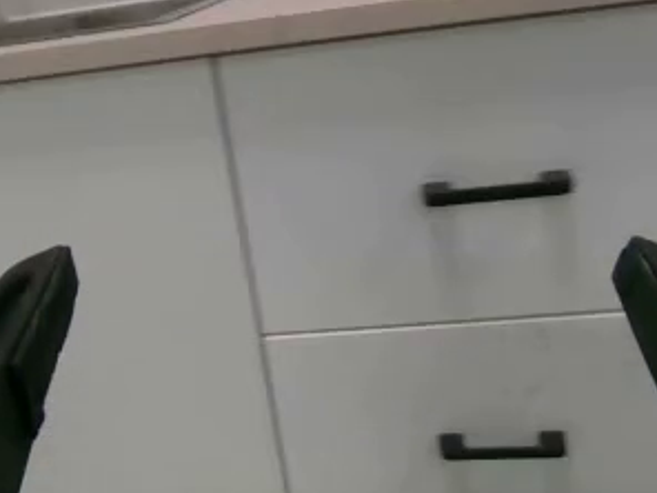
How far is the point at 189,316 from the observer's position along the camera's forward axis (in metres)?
0.597

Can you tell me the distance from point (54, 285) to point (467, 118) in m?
0.446

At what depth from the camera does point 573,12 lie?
50.0 centimetres

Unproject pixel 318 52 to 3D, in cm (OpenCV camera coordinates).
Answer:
(-0.7, -13.3, 51.9)

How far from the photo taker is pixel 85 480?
26.14 inches

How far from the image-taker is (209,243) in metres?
0.574

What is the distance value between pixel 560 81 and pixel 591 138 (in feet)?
0.155

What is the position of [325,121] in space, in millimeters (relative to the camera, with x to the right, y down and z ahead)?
(-2, -89, 535)

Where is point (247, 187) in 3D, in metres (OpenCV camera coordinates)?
(-0.061, -0.043, 0.557)

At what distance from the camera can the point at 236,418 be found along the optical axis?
2.055 feet

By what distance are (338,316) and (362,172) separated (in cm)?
11.9

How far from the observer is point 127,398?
62.9cm

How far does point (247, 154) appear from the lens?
0.548m

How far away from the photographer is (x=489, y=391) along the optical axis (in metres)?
0.598

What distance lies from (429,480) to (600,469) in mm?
145

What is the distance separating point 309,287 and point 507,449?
21.0 cm

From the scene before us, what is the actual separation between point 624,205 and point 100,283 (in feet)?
1.341

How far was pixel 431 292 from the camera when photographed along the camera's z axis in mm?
574
